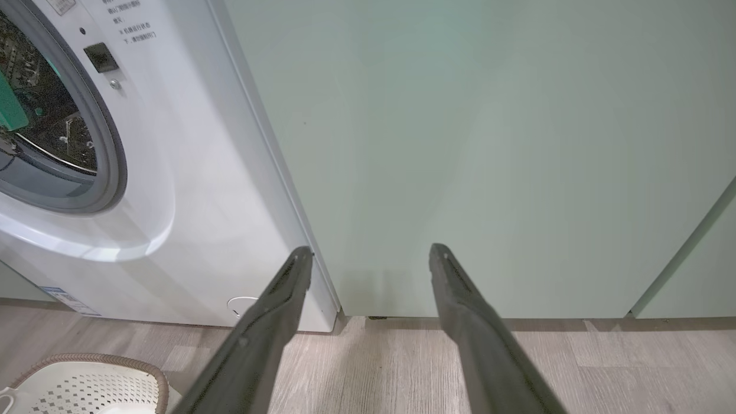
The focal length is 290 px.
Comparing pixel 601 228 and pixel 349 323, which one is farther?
pixel 349 323

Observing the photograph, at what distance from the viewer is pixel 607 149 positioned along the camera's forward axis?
233 mm

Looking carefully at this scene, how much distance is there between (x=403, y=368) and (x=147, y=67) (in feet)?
1.656

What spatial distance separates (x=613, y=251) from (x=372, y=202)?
0.273m

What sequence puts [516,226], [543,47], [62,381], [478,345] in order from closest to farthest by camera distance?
[478,345] < [543,47] < [516,226] < [62,381]

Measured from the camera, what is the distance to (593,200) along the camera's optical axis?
269mm

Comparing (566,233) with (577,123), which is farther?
(566,233)

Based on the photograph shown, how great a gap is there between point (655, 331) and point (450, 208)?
0.471m

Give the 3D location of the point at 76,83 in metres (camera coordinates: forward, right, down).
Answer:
(0.251, -0.271, -0.115)

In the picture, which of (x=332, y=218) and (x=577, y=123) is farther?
(x=332, y=218)

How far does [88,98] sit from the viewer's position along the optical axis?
26.1cm

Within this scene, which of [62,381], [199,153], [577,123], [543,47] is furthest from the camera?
[62,381]

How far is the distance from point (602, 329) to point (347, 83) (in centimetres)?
56.9

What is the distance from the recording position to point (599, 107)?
21.2cm

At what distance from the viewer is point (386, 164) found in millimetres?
263

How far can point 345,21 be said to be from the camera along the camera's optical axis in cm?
19.1

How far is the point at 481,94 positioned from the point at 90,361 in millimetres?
611

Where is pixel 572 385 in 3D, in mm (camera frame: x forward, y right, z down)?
(413, 304, 267)

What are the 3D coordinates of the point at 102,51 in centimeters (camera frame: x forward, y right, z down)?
(22.8, -22.3, -13.1)

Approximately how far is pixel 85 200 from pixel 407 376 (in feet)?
1.736

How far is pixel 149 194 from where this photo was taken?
33.9 cm

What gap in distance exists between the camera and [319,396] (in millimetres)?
450

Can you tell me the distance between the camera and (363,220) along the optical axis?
31.4 cm
